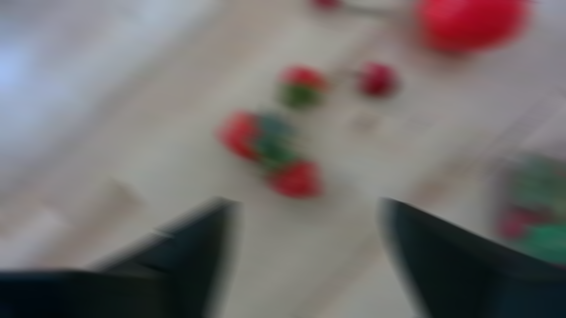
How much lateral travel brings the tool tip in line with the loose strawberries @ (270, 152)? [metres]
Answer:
left: 0.020
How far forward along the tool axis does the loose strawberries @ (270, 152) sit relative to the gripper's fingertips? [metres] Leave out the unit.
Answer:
0.083
